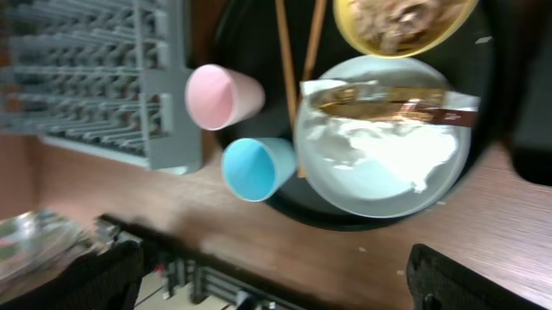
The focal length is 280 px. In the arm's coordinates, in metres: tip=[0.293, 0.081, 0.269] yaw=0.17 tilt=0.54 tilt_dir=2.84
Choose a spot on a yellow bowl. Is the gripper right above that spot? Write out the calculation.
Yellow bowl: pixel (366, 47)
Spot straight below the gripper: (380, 147)
Gap right in the picture ≈ -0.018 m
Gap up in the picture ≈ 0.103 m
Picture right, in the arm's axes = (cos(yaw), sin(yaw)) = (cos(0.17), sin(0.17)) = (0.986, 0.169)
Picture up, in the arm's axes = (-sin(yaw), cos(yaw)) = (-0.169, 0.986)
Move = gap right · picture right + gap up · picture up = -0.018 · (0.986, 0.169) + 0.103 · (-0.169, 0.986) = (-0.035, 0.099) m
Goal = tip + move = (0.293, 0.081) + (-0.035, 0.099) = (0.258, 0.180) m
Length of the move = √((-0.035)² + 0.099²) = 0.105 m
Lined up (within 0.02 m)? 0.105 ≥ 0.02, so no
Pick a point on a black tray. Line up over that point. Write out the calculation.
Black tray: pixel (246, 51)
Spot straight below the gripper: (380, 147)
Gap right in the picture ≈ -0.193 m
Gap up in the picture ≈ 0.119 m
Picture right, in the arm's axes = (cos(yaw), sin(yaw)) = (cos(0.17), sin(0.17)) = (0.986, 0.169)
Picture up, in the arm's axes = (-sin(yaw), cos(yaw)) = (-0.169, 0.986)
Move = gap right · picture right + gap up · picture up = -0.193 · (0.986, 0.169) + 0.119 · (-0.169, 0.986) = (-0.210, 0.085) m
Goal = tip + move = (0.293, 0.081) + (-0.210, 0.085) = (0.083, 0.166) m
Length of the move = √((-0.210)² + 0.085²) = 0.227 m
Lined up before the move (within 0.02 m)? 0.227 ≥ 0.02, so no
